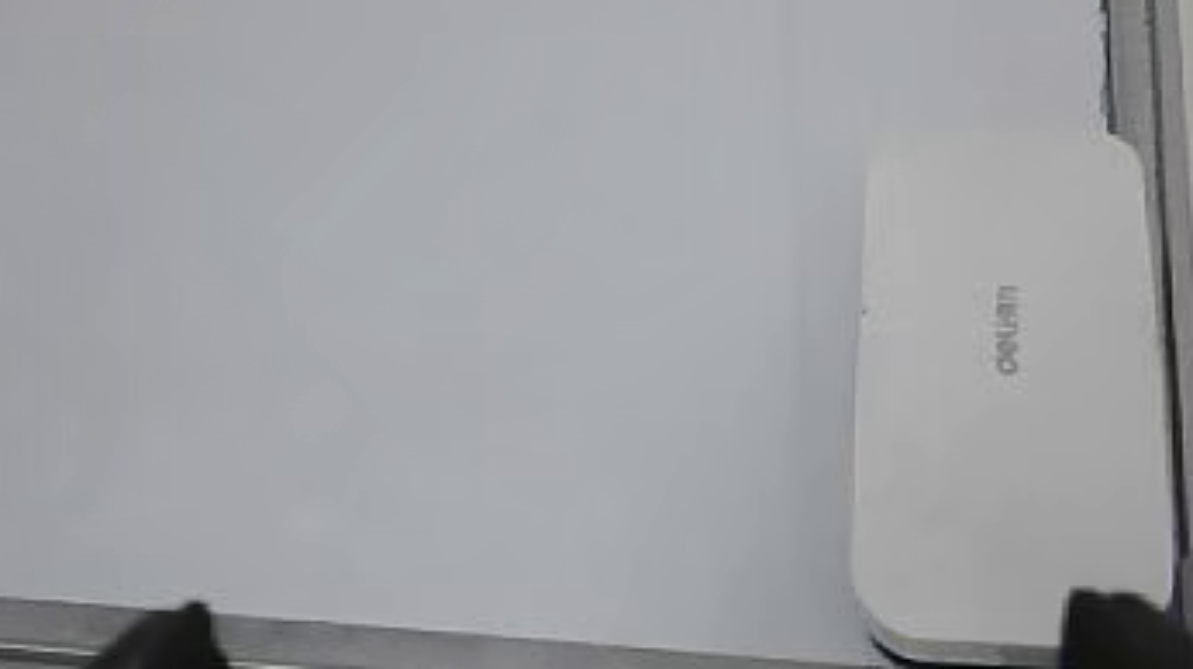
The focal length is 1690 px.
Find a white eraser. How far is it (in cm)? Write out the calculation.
Position in the image: (1011, 422)
Edge pixels: (856, 401), (1163, 401)
Size in pixels = 1163 - 856 = 307 px
Physical size ~ 6.2 cm
Depth = focal length * physical size / size in pixels = 1690 * 6.2 / 307 = 34.1 cm
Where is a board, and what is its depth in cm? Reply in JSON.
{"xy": [263, 160], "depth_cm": 45.5}
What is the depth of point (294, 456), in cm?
40.0
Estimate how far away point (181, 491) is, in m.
0.398
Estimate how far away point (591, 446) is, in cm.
39.3
